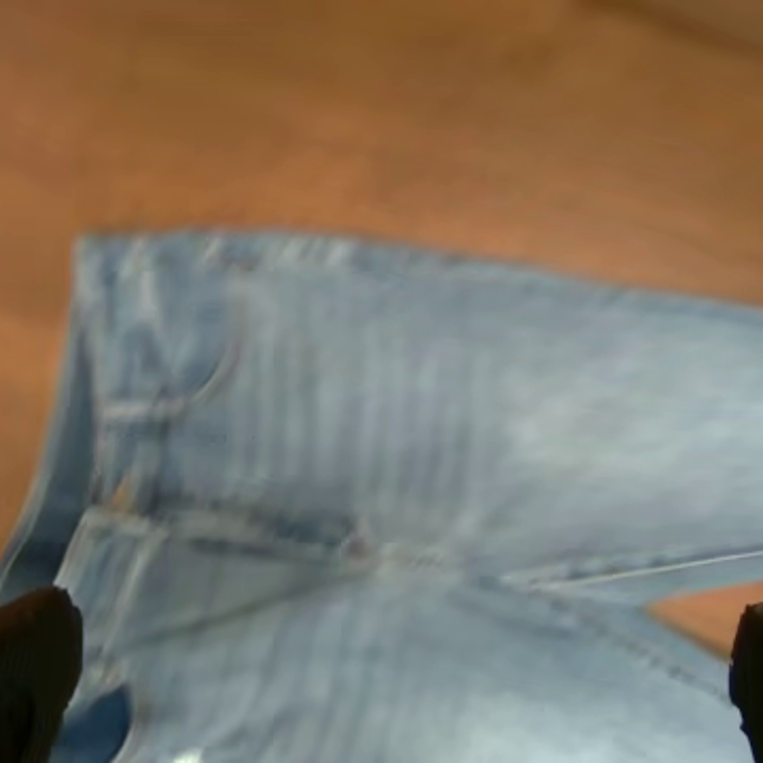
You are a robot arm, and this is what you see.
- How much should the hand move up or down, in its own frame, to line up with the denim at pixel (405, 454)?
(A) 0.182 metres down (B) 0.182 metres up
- A
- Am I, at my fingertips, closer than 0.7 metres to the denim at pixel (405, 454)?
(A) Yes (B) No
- A
